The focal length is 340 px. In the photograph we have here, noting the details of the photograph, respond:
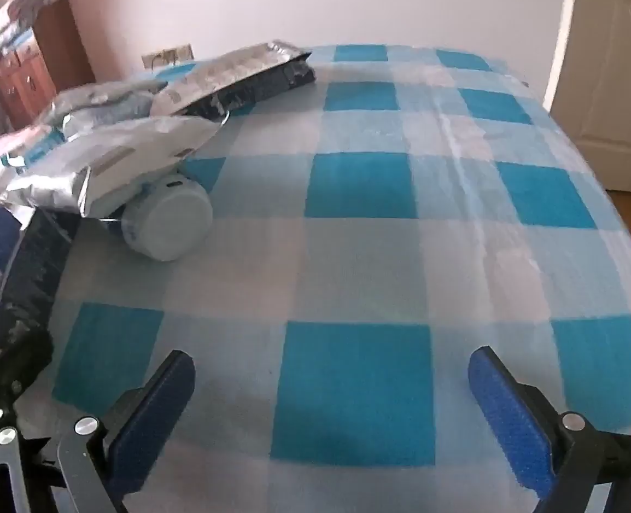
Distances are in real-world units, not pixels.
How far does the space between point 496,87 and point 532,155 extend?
11.0 centimetres

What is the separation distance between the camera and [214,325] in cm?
13.0

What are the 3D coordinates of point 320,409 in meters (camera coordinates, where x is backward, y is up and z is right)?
(-0.105, -0.052, 0.001)

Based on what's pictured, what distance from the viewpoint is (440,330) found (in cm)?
11.8

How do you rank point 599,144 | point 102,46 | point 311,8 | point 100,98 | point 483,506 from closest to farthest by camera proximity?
point 483,506 → point 100,98 → point 599,144 → point 311,8 → point 102,46

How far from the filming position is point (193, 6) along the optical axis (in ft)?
3.738

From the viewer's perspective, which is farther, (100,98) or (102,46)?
(102,46)

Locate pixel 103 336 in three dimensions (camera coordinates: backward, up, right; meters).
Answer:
(-0.130, -0.036, -0.098)

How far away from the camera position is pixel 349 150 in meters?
0.193

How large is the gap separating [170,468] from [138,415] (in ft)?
0.134

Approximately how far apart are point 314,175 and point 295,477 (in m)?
0.146

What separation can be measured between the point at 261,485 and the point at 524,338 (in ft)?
0.361

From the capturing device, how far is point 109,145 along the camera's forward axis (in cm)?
12.0

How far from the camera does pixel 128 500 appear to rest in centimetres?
8.5

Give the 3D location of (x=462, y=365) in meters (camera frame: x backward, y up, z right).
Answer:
(-0.108, -0.039, 0.053)

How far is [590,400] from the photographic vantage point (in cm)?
8.8

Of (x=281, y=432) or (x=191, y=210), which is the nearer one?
(x=281, y=432)

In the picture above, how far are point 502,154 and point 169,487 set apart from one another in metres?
0.240

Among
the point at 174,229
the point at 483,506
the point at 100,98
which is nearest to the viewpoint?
the point at 483,506

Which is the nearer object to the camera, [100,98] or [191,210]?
[191,210]

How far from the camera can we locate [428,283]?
13.1 cm

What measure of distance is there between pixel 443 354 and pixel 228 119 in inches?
8.58

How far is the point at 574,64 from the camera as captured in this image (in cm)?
61.1
